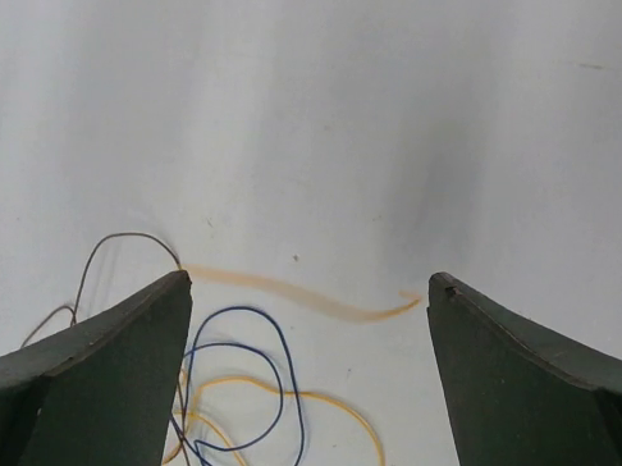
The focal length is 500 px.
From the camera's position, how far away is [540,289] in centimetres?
27.8

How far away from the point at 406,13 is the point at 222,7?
0.13m

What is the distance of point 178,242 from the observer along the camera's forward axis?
14.36 inches

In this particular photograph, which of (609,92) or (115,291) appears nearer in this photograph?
(609,92)

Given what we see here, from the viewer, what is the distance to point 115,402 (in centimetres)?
9.4

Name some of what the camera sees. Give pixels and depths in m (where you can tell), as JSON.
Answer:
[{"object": "desk", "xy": [408, 69], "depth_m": 0.299}, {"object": "cables", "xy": [241, 311]}]

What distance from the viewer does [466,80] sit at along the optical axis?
28.7 centimetres

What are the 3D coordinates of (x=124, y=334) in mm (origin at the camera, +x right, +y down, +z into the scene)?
(-37, 20, 98)

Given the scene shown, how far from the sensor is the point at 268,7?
1.084 ft

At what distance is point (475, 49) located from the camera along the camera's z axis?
0.932 feet

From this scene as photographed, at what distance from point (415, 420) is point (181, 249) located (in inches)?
7.78

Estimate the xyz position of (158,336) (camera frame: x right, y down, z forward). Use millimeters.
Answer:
(-36, 24, 119)

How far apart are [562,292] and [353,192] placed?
132 mm

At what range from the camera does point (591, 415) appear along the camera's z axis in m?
0.06

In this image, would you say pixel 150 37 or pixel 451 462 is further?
pixel 150 37

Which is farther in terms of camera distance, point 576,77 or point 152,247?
point 152,247

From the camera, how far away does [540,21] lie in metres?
0.27
